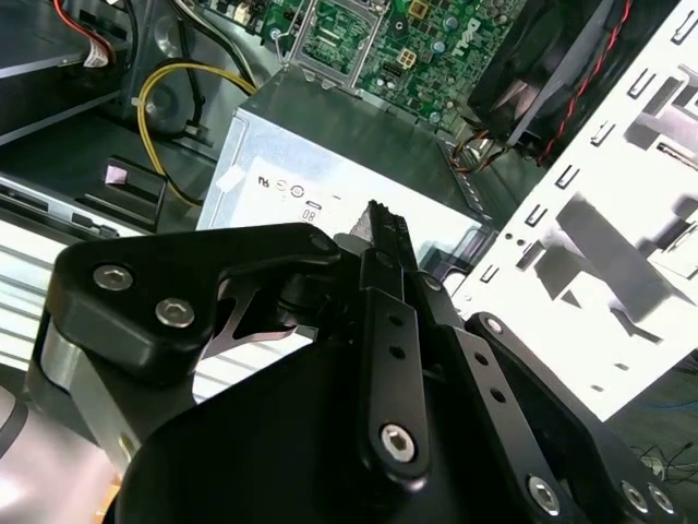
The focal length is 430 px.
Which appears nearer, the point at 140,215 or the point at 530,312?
the point at 140,215

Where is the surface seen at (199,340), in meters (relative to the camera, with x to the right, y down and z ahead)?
(-0.025, 0.014, 0.073)

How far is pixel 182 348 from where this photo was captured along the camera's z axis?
0.233 feet

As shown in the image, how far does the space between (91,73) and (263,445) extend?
300 millimetres

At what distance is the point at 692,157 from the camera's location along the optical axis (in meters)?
0.331

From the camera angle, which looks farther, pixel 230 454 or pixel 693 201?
pixel 693 201

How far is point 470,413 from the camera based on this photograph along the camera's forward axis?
0.080 meters

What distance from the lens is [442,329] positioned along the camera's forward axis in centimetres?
10.2

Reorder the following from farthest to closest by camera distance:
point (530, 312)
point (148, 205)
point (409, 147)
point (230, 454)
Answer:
point (530, 312)
point (409, 147)
point (148, 205)
point (230, 454)

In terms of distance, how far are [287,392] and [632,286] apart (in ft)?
0.974

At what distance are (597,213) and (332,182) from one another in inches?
10.42

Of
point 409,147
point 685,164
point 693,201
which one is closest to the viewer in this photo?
point 409,147

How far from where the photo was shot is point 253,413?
6.8cm

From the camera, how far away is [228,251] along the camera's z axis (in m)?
0.098

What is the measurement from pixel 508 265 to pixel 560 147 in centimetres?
6.1

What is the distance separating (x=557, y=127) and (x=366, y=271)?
13.3 cm

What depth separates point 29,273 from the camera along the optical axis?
35.4 centimetres

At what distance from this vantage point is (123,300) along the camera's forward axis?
0.072 meters

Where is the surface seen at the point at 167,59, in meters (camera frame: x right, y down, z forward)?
(-0.137, -0.151, 0.326)

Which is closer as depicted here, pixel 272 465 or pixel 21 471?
pixel 272 465

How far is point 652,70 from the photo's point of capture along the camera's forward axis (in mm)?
168

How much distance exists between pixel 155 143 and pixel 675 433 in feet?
7.675

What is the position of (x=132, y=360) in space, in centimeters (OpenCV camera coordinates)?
(-3.5, 1.7, 7.1)
